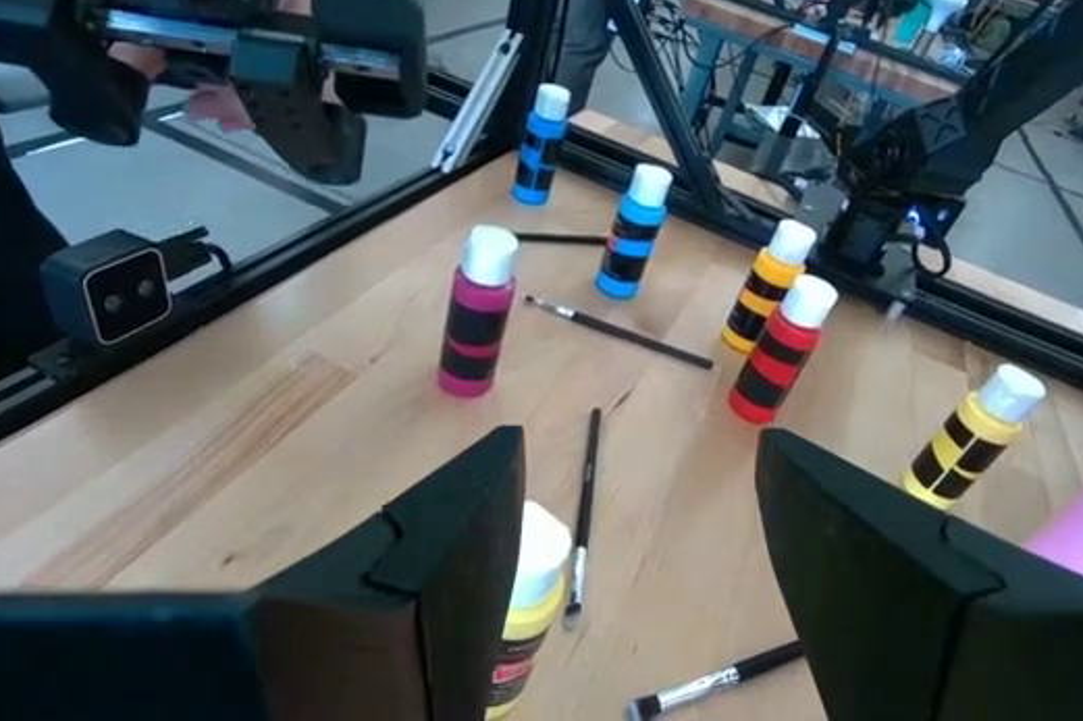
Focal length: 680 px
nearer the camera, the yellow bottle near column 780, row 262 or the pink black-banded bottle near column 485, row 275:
The pink black-banded bottle
